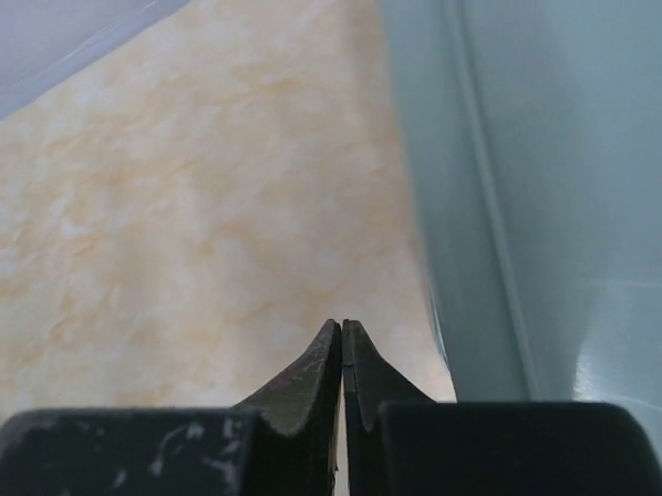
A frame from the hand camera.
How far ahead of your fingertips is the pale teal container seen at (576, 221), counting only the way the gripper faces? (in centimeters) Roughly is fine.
7 centimeters
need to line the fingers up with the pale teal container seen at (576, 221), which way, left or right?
right
